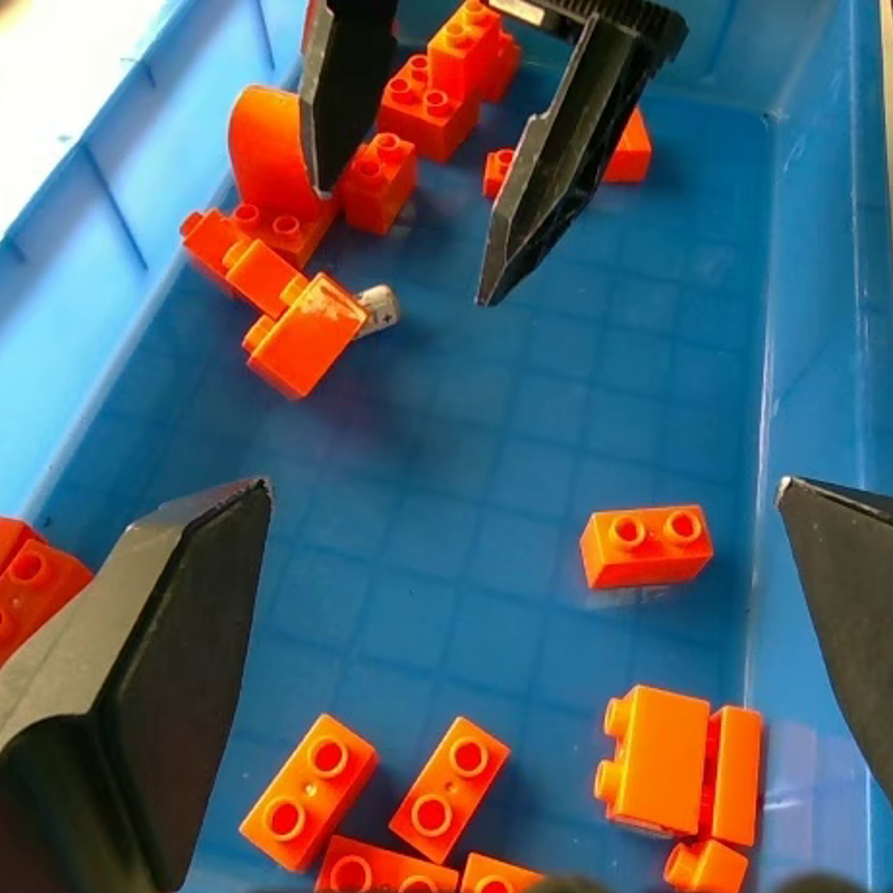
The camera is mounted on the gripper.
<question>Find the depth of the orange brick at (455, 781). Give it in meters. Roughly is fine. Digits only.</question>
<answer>0.17</answer>
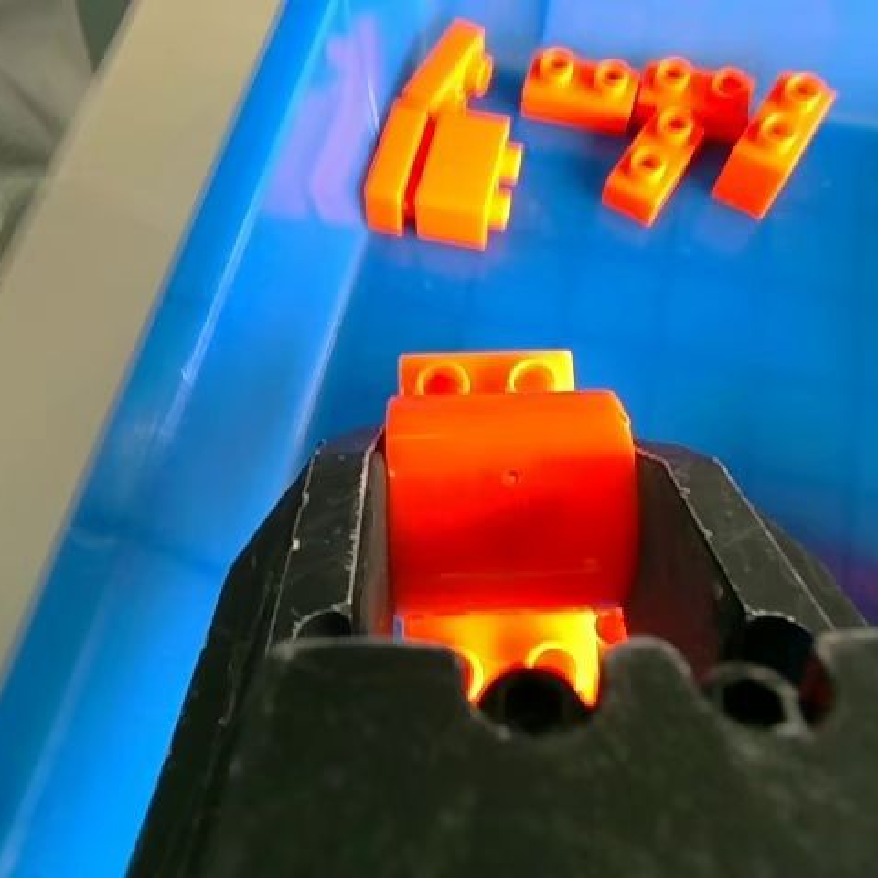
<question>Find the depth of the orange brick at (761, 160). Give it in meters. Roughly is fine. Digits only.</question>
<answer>0.18</answer>
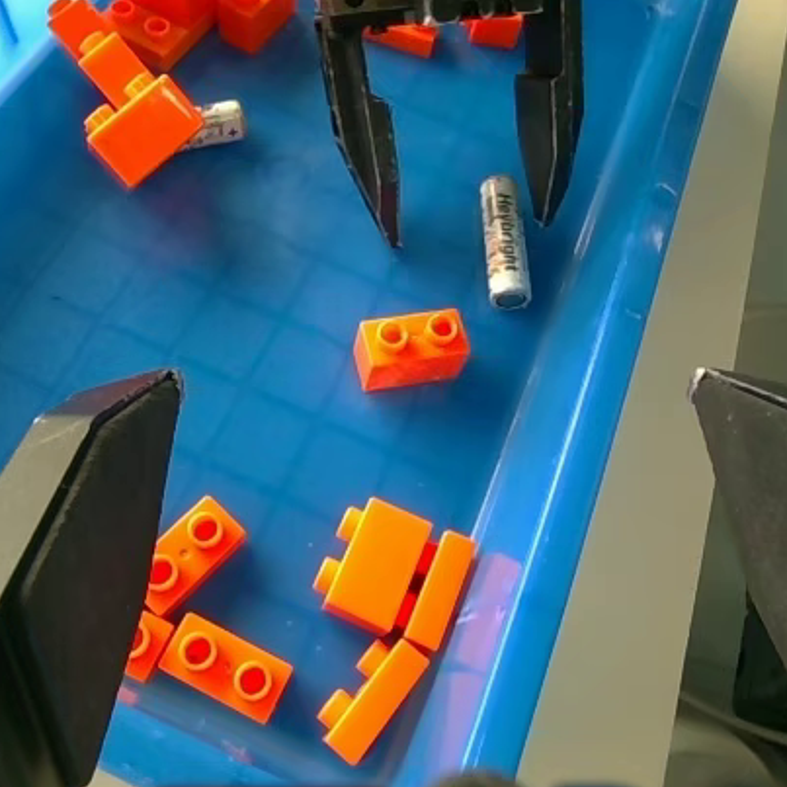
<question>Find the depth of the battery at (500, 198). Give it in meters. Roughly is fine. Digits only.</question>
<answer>0.25</answer>
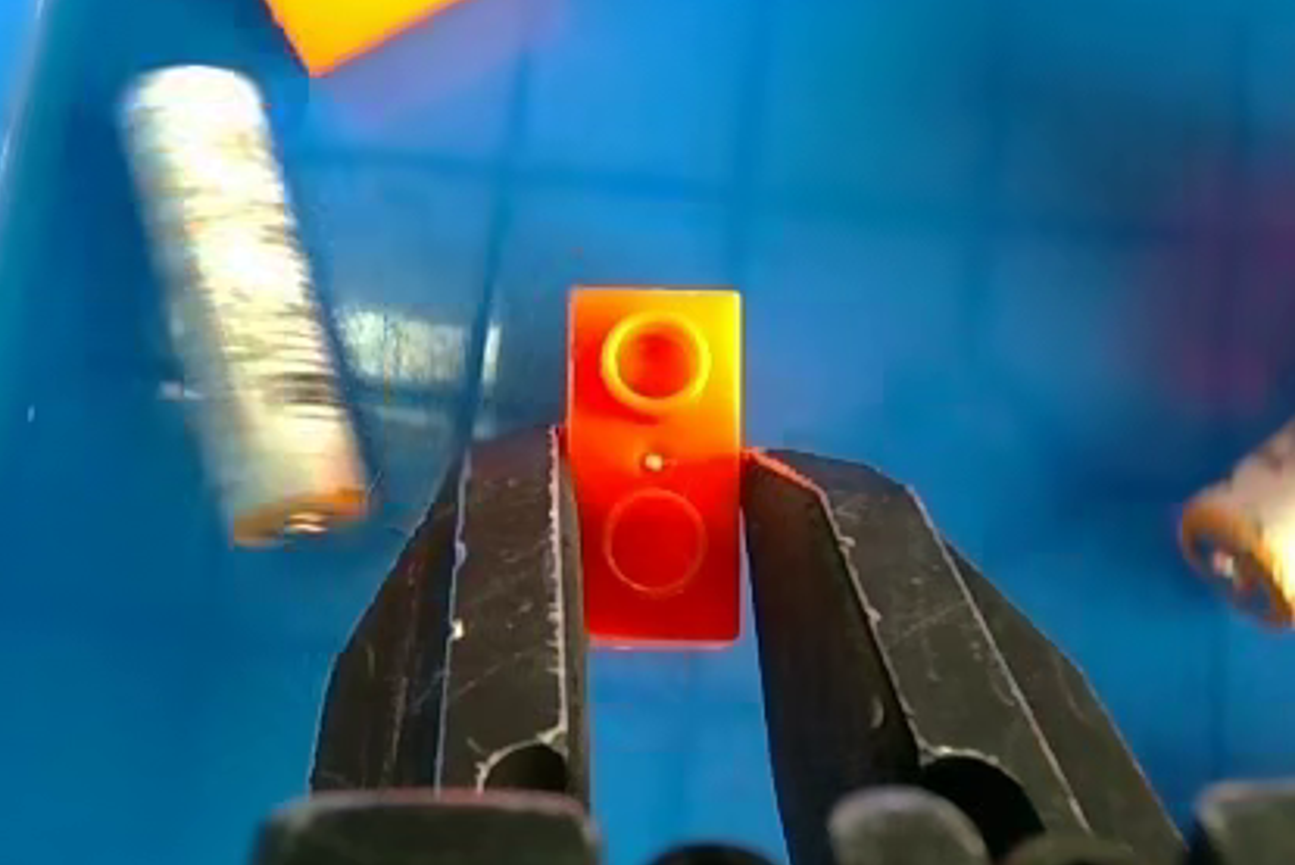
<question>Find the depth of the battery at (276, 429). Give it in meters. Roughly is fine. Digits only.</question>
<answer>0.11</answer>
